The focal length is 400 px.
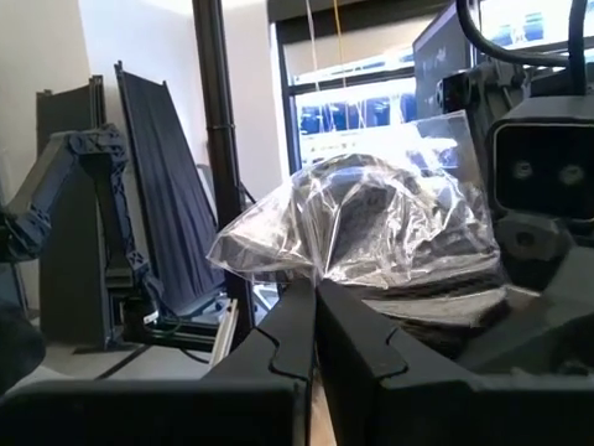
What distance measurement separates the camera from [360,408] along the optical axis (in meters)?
0.067

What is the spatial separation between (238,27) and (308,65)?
662mm

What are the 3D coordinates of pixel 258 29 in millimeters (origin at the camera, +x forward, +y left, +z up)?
(3307, 326, 1609)

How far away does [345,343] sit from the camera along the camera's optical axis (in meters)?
0.073

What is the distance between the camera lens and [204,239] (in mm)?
3321

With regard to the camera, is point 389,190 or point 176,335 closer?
point 389,190

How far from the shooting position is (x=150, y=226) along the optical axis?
2700mm

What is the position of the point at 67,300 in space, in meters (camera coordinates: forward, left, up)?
(2.678, 1.581, -0.533)

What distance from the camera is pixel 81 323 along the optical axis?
264.8cm

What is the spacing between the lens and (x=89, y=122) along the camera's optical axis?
255.0cm

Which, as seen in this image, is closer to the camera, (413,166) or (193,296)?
(413,166)

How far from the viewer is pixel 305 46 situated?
3.389 m

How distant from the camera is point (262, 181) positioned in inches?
142.81

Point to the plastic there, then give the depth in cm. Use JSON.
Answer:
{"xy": [340, 233], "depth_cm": 12.6}

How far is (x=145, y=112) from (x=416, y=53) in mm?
2165

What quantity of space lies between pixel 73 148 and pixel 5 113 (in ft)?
8.943

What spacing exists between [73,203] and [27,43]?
1072 millimetres

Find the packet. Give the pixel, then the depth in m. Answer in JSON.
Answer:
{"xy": [373, 229], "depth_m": 0.130}

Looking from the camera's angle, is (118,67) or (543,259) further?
(118,67)
